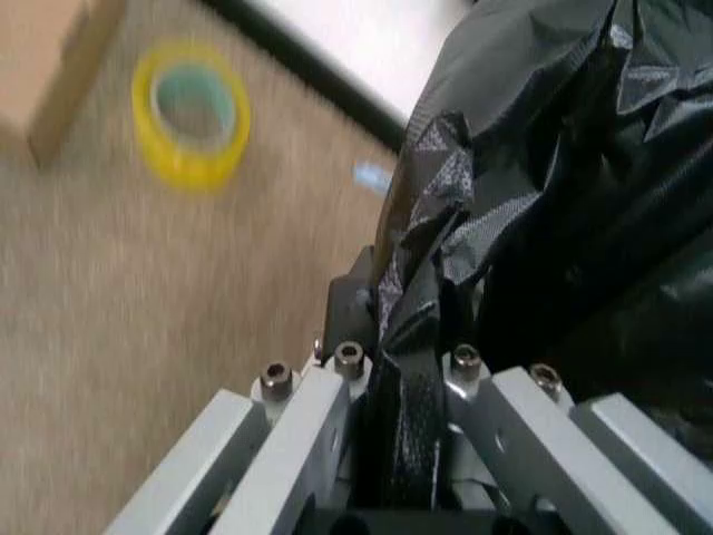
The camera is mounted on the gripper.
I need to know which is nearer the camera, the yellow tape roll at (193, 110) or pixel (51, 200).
pixel (51, 200)
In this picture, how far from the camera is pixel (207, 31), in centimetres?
45.2 centimetres
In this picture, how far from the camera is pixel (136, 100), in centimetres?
36.4 centimetres
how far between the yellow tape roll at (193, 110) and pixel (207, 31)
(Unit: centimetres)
9.8 centimetres
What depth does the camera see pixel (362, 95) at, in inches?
20.0 inches
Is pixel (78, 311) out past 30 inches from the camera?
no
